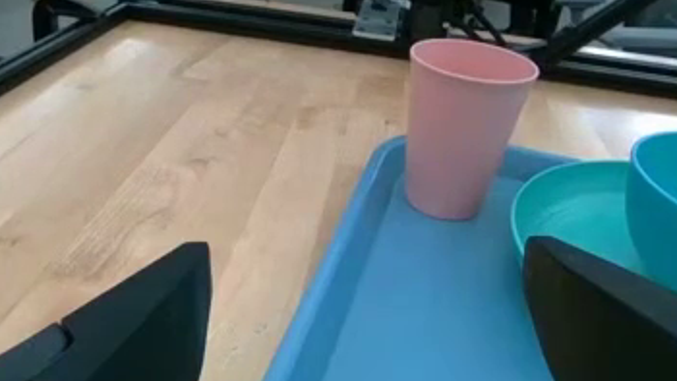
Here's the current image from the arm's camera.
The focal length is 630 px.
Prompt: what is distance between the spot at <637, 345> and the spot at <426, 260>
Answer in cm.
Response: 32

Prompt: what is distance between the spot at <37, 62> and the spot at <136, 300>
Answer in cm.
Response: 58

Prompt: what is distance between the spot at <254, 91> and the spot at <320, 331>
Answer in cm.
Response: 34

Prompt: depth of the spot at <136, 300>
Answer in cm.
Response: 8

